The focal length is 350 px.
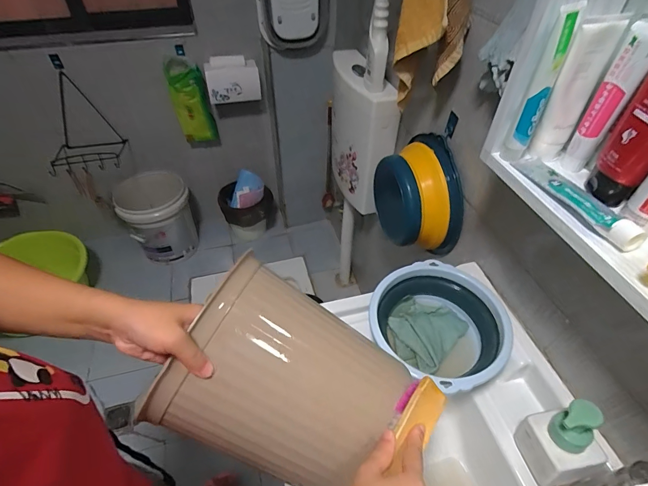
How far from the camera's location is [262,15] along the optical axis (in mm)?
1246

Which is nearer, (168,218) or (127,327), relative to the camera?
(127,327)

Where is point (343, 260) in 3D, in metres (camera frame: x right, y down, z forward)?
(0.094, 0.081, 1.668)

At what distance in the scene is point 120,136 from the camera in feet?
5.089

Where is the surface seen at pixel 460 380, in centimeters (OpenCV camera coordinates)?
(20.7, 20.8, 53.7)

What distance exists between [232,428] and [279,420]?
0.164 ft

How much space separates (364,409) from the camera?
393 millimetres

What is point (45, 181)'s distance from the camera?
5.128 ft

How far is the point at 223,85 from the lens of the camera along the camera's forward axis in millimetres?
1442

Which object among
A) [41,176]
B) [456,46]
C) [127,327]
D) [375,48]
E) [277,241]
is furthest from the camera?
[277,241]

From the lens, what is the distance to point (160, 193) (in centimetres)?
172.4

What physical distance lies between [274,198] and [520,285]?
4.763 feet

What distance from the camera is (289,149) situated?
1.779 m

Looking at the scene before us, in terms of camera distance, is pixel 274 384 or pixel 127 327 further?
pixel 274 384

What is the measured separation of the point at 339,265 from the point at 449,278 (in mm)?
1089

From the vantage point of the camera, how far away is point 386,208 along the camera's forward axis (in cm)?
89.2

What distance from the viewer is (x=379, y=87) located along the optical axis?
934 mm

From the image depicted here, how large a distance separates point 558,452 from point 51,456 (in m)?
0.573

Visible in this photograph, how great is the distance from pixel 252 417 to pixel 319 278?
57.54 inches

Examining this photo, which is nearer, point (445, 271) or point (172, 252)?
point (445, 271)

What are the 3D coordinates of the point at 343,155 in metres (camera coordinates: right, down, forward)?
(0.065, -0.284, 1.158)

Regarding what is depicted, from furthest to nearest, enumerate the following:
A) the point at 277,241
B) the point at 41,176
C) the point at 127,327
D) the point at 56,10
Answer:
the point at 277,241 > the point at 41,176 > the point at 56,10 > the point at 127,327

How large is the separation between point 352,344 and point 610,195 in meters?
0.345
